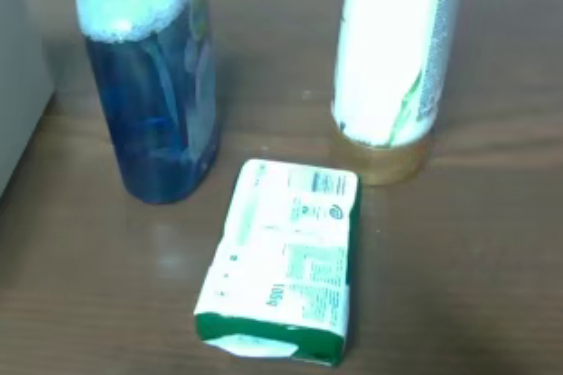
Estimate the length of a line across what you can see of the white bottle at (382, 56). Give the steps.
Actual size ≈ 4.5 cm
Opposite edges: (339, 51), (447, 66)
Size in the image = √((447 − 339)² + (66 − 51)²) = 109 px
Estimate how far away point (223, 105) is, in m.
0.335
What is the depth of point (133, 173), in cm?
27.8
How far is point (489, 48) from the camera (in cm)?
35.0
